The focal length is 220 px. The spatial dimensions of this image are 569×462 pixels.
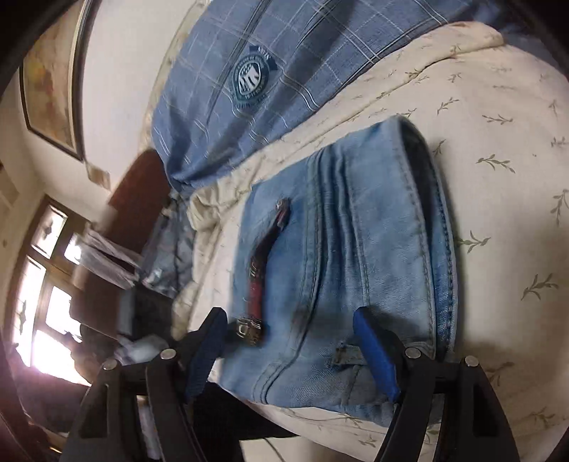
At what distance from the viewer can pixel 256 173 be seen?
0.515m

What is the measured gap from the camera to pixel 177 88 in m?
0.462

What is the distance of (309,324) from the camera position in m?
0.132

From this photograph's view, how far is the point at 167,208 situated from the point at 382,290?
2.842 ft

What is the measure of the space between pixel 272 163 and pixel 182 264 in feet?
1.225

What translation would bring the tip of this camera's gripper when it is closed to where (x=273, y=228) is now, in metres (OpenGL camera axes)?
(-0.012, 0.053, -0.039)

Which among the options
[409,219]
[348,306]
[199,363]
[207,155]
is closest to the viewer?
[199,363]

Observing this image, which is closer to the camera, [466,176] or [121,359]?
[466,176]

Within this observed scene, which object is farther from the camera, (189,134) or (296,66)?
(189,134)

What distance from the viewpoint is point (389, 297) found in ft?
0.338

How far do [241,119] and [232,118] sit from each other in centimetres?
2.2

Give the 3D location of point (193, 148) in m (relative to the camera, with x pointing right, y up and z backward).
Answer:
(-0.309, 0.335, -0.622)

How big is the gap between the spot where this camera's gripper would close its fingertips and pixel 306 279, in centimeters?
2.3

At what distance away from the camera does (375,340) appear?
0.267ft

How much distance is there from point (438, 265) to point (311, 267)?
76 millimetres

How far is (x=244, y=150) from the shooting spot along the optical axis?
0.527 meters

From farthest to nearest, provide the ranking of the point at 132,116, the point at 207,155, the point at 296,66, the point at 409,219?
the point at 132,116
the point at 207,155
the point at 296,66
the point at 409,219

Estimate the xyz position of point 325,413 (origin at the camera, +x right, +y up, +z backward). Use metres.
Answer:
(0.030, -0.130, -0.137)

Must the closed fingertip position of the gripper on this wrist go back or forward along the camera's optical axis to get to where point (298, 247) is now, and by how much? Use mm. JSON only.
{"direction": "forward", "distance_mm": 22}

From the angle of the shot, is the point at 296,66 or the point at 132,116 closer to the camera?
the point at 296,66

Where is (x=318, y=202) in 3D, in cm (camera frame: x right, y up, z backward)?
(2.0, 3.1, -14.2)

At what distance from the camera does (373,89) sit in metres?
0.236

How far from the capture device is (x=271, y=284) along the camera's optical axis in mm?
165

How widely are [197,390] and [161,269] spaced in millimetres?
626

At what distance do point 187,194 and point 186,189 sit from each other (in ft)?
0.102

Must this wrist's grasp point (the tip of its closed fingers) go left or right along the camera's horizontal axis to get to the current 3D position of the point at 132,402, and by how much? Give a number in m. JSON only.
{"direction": "left", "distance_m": 0.059}

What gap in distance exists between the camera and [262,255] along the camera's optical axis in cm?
17.4
